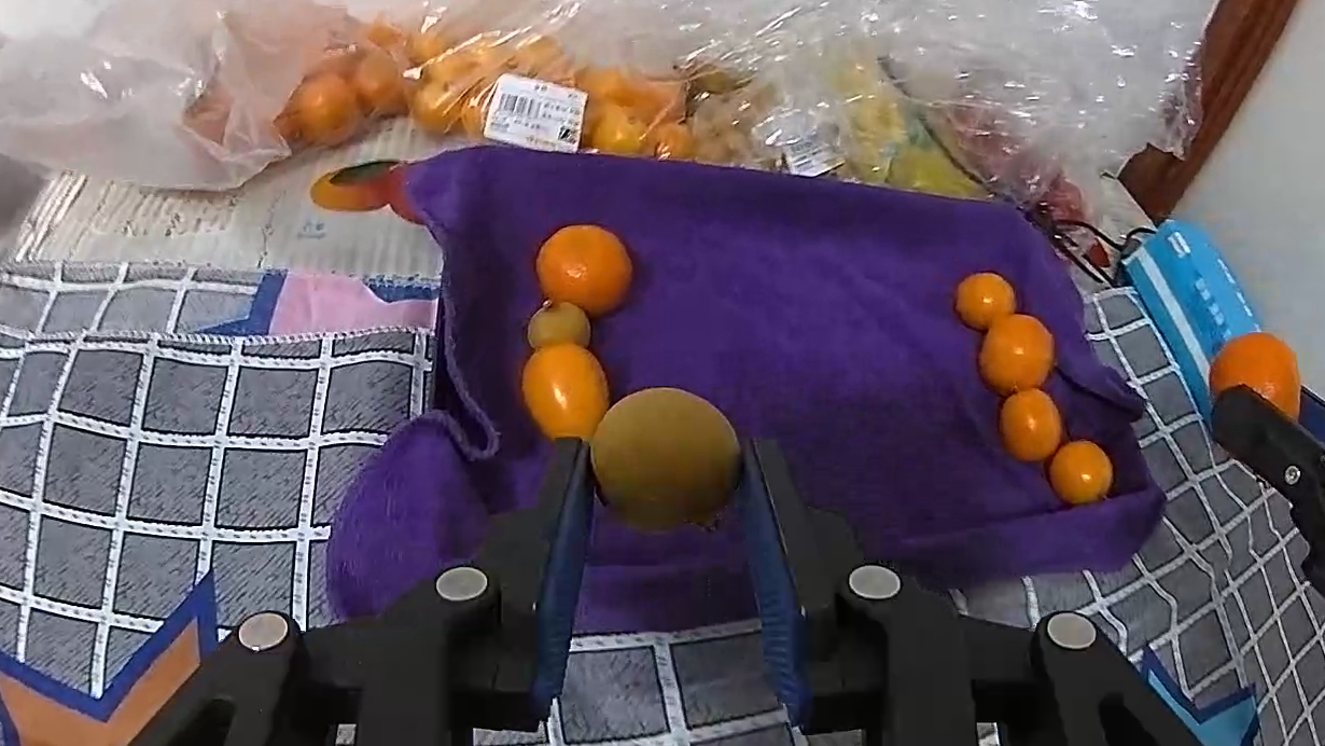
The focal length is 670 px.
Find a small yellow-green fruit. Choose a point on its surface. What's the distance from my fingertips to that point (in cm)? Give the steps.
Where the fingertips would meet: at (662, 463), depth ~ 13.1 cm
Small yellow-green fruit: at (666, 457), depth ~ 10.9 cm
Ahead = object depth - fingertip depth = 10.9 - 13.1 = -2.2 cm
Right of the fingertips ~ 0.1 cm
Down from the fingertips ~ -0.7 cm
Straight-line distance = sqrt(ahead**2 + right**2 + down**2) = sqrt((-2.2)**2 + 0.1**2 + (-0.7)**2) = 2.3 cm
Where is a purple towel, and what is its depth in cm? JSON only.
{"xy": [797, 302], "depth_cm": 32.7}
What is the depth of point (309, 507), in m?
0.203
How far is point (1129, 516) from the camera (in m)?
0.246
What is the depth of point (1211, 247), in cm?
36.3
